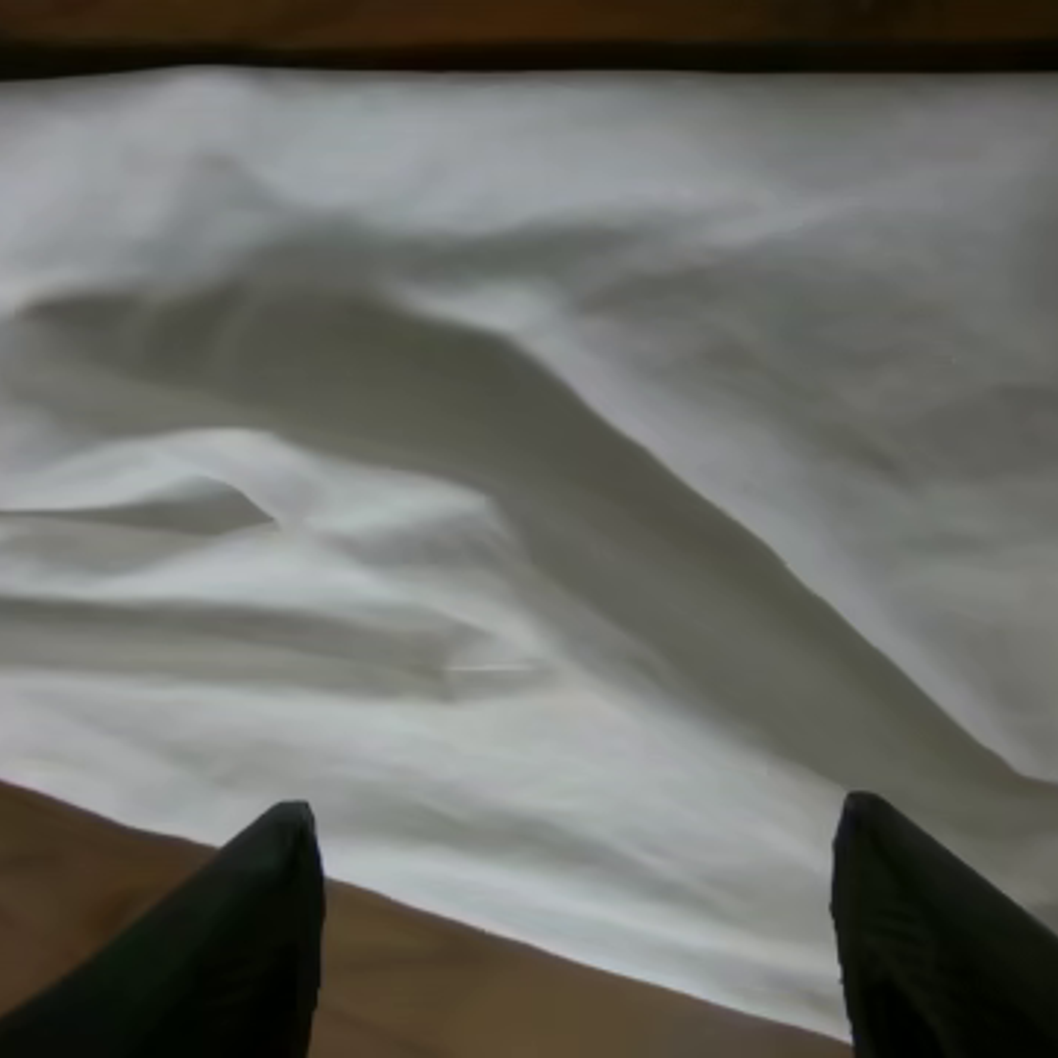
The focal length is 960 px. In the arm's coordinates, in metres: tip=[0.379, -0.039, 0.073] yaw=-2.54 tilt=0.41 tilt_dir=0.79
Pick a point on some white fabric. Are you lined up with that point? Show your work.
White fabric: at (562, 468)
Spot straight below the gripper: (765, 514)
Offset right in the image ~ -0.038 m
Offset up in the image ~ 0.002 m
Image right, in the arm's axes = (cos(yaw), sin(yaw)) = (cos(-2.54), sin(-2.54)) = (-0.824, -0.566)
Image up, in the arm's axes = (-sin(yaw), cos(yaw)) = (0.566, -0.824)
Move = offset right * image right + offset up * image up = -0.038 * (-0.824, -0.566) + 0.002 * (0.566, -0.824) = (0.032, 0.020) m
New position = tip + move = (0.379, -0.039) + (0.032, 0.020) = (0.411, -0.019) m
Distance to move = sqrt(0.032**2 + 0.020**2) = 0.038 m
Lined up (within 0.02 m)? 0.038 >= 0.02, so no
